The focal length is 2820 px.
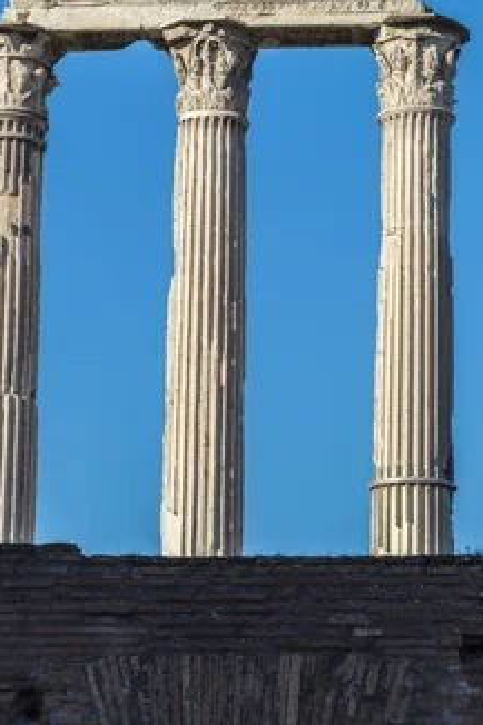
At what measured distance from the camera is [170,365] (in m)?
26.4

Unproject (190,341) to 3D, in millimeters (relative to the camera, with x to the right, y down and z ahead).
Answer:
(-476, -197, 26267)

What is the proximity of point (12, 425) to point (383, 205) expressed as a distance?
4067mm

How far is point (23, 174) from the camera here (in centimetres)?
2717

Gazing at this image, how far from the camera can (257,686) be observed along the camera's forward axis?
15002mm

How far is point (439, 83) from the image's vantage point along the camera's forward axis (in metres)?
26.9

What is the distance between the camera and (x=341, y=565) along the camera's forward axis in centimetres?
1514

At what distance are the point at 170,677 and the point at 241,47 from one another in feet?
42.7

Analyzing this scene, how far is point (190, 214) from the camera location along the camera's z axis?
87.5ft

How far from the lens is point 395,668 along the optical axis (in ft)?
49.1

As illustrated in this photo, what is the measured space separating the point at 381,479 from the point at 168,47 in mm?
4911

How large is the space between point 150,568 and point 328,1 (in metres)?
12.9

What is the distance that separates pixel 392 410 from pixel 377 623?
10920mm

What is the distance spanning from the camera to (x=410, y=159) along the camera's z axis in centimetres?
2664

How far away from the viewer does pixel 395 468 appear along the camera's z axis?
25.7 m

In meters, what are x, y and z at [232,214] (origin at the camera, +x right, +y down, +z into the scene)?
(-0.08, -1.40, 26.69)

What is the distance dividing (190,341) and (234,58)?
9.45 ft

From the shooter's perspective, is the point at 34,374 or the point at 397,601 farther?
the point at 34,374

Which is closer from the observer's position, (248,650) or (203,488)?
(248,650)

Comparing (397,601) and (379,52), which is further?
(379,52)

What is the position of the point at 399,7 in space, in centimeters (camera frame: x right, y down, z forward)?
(152, -342, 2713)
